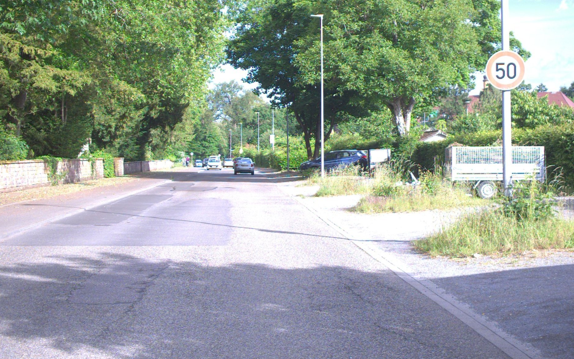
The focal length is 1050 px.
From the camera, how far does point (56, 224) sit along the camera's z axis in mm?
19646

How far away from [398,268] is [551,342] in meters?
5.29

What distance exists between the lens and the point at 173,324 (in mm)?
8362

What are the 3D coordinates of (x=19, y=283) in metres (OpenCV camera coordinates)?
(-2.77, 1.06, 10.90)

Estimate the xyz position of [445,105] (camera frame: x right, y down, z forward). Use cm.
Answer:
(989, -459, 6584)

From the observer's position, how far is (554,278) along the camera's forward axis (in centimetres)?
1127

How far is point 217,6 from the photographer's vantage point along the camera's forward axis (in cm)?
4541

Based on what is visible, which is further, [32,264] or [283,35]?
[283,35]

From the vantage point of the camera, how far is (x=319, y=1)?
204 ft

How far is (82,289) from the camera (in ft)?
34.5

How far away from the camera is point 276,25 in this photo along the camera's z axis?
228ft

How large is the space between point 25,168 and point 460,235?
3054 centimetres

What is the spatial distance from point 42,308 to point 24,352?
6.72 ft

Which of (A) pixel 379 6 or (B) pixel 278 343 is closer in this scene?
(B) pixel 278 343

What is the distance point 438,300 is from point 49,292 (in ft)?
12.3

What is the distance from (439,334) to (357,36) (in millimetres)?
48076

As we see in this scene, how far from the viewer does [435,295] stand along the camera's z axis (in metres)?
10.5

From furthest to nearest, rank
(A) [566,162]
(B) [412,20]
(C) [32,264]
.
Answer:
(B) [412,20], (A) [566,162], (C) [32,264]

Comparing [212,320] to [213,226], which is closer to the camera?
[212,320]

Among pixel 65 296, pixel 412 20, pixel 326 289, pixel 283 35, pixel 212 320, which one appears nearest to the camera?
pixel 212 320

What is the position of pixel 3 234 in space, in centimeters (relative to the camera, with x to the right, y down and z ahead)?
(-468, 90, 1739)

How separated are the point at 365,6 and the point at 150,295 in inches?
1774

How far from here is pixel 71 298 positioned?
32.3 feet
